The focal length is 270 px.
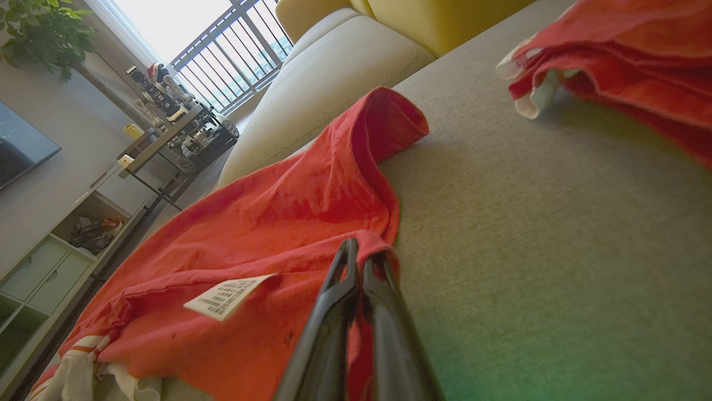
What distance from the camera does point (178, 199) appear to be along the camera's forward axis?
91.91 inches

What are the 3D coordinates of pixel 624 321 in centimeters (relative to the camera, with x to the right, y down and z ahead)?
(8.3, 3.0, 8.1)

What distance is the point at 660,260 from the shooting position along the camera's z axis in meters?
0.084

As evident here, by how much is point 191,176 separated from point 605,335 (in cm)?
292.7

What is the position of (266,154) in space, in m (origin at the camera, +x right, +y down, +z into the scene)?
(-0.186, -0.141, 0.565)

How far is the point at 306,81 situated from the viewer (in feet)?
2.396

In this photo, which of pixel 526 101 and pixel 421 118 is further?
pixel 421 118

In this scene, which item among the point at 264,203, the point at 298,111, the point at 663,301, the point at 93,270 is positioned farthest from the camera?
the point at 93,270

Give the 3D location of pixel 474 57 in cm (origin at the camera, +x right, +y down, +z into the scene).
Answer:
(10.7, -14.9, 24.5)

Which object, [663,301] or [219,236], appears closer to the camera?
[663,301]

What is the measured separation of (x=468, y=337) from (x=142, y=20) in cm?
458.7

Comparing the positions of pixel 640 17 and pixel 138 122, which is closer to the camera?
pixel 640 17

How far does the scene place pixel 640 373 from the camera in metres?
0.073

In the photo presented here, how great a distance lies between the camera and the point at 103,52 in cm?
286.6

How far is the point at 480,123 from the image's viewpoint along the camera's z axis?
0.555 ft

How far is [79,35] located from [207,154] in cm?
152.8

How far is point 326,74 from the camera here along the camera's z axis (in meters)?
0.653

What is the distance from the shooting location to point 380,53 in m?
0.555

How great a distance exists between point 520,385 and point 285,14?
297.0 centimetres

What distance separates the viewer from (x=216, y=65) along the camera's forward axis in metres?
3.420

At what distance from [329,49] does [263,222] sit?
918 millimetres

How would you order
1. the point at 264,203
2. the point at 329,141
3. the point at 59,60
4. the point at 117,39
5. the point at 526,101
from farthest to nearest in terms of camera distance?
the point at 117,39 → the point at 59,60 → the point at 264,203 → the point at 329,141 → the point at 526,101

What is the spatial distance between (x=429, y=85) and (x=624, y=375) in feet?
0.811
